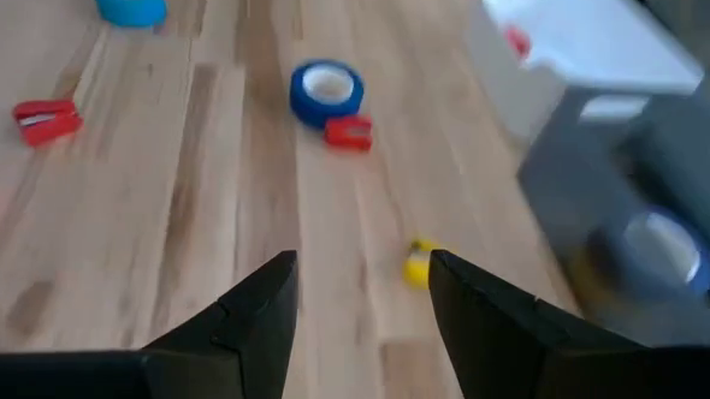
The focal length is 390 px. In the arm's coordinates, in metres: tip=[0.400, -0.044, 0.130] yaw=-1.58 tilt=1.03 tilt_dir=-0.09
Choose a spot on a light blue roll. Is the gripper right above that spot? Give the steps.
Light blue roll: pixel (129, 0)
Going straight down, the gripper lands at: (321, 380)
Offset right in the image ≈ -0.185 m
Offset up in the image ≈ 0.297 m
Image right, in the arm's axes = (cos(yaw), sin(yaw)) = (cos(-1.58), sin(-1.58)) = (-0.009, -1.000)
Image up, in the arm's axes = (-sin(yaw), cos(yaw)) = (1.000, -0.009)
Move = offset right * image right + offset up * image up = -0.185 * (-0.009, -1.000) + 0.297 * (1.000, -0.009) = (0.299, 0.182) m
New position = tip + move = (0.400, -0.044) + (0.299, 0.182) = (0.699, 0.138) m
Distance to move = sqrt(0.299^2 + 0.182^2) = 0.350 m
Lined up (within 0.02 m)? 0.350 >= 0.02, so no
